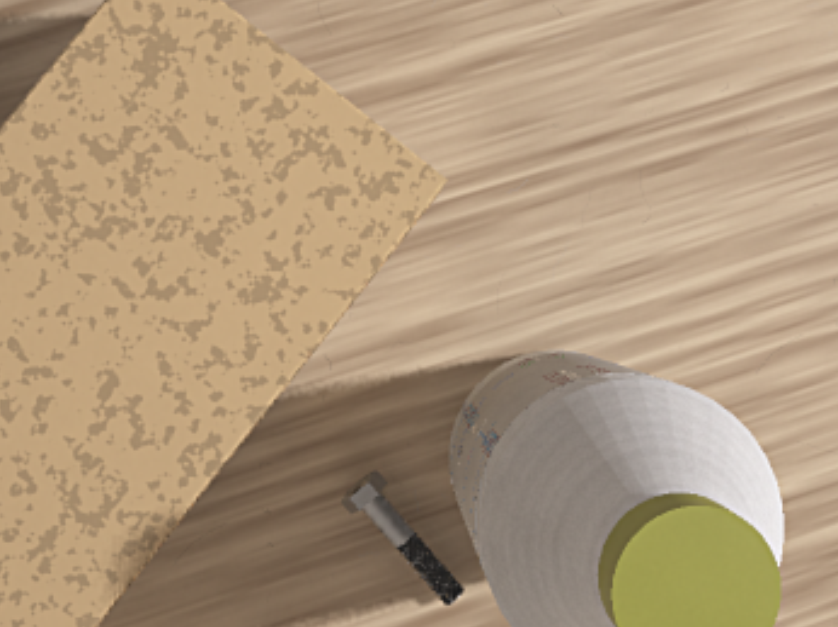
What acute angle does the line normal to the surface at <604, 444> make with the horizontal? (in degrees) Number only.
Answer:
32
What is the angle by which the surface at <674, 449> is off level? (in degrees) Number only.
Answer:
58
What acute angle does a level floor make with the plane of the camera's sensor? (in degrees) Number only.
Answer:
2
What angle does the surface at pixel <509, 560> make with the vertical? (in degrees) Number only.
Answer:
32
